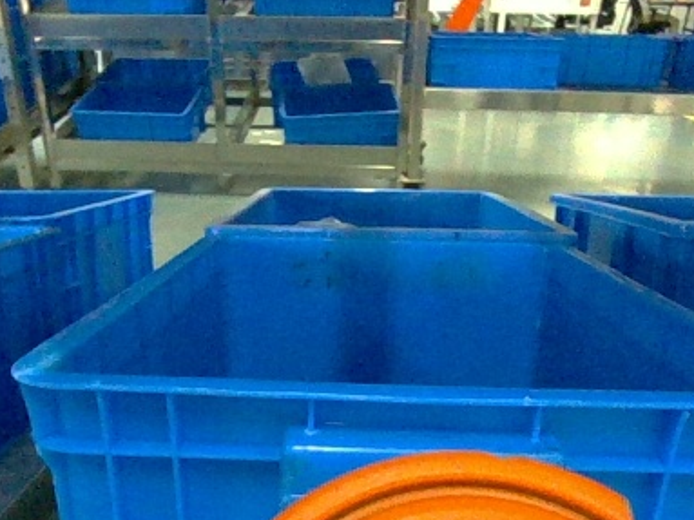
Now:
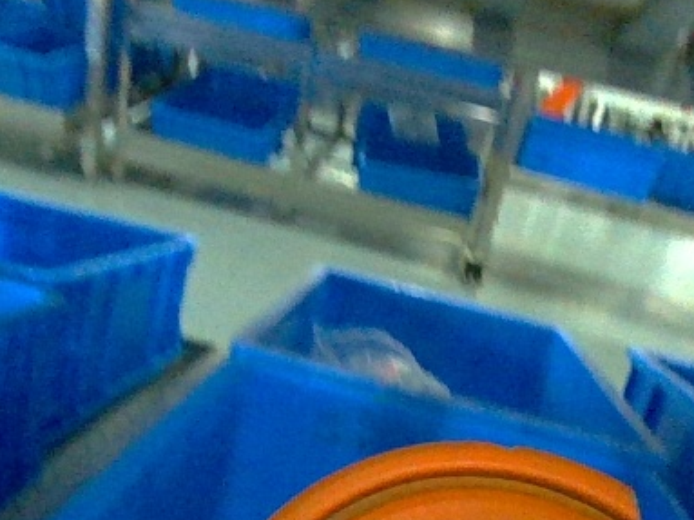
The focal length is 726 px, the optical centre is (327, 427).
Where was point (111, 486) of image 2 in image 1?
[143, 288]
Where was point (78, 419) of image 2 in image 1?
hidden
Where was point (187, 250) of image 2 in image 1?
[146, 198]
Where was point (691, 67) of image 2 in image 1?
out of view
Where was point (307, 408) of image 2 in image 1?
[278, 262]
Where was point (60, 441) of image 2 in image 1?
hidden
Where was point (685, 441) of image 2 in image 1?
[609, 247]
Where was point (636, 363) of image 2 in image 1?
[560, 203]
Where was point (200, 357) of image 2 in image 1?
hidden
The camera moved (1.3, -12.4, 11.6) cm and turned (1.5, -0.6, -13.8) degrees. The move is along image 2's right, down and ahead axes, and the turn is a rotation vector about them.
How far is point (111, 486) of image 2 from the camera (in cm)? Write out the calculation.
Same point in image 1: (143, 288)
Lens distortion: small
Corrected for the turn = (143, 288) rotated by (-1.5, 0.6, 13.8) degrees = (188, 269)
Shift in y = 269 - 486 = -217 px
Pixels from centre = 269 - 427 = -158 px
Depth = (focal length * move down - pixels from centre * move ahead) / shift = (726 * (-12.4) - (-158) * 11.6) / (-217) = (-9002.4 - (-1832.8)) / (-217) = -7169.6 / (-217) = 33.0 cm
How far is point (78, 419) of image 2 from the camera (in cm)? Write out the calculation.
Same point in image 1: hidden, so can't triangulate
Estimated depth ~ 72.9 cm
